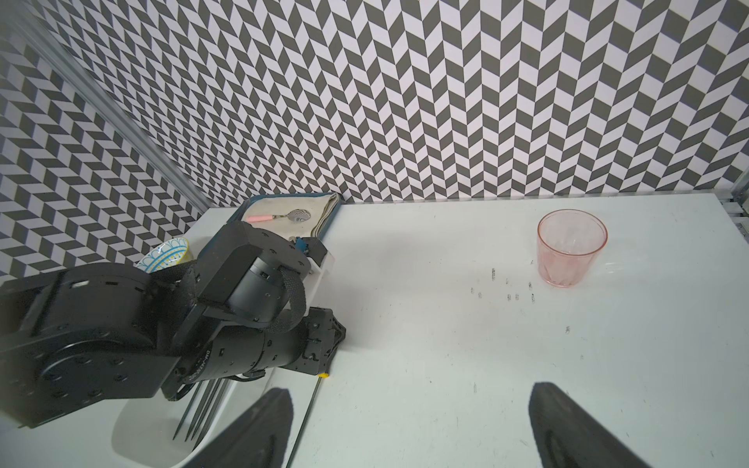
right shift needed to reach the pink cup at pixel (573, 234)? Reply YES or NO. YES.
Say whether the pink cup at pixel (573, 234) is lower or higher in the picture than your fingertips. Higher.
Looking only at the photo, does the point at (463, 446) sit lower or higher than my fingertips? Lower.
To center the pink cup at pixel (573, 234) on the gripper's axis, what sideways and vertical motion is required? Right 237 mm, down 58 mm.
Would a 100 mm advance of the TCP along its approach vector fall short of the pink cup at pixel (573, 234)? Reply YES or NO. YES.
